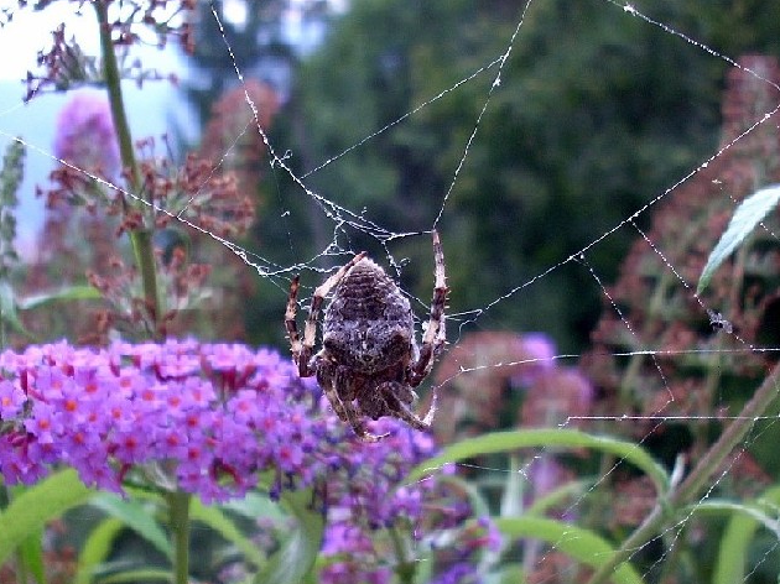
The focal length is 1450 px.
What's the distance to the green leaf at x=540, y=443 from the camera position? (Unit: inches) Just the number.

12.6

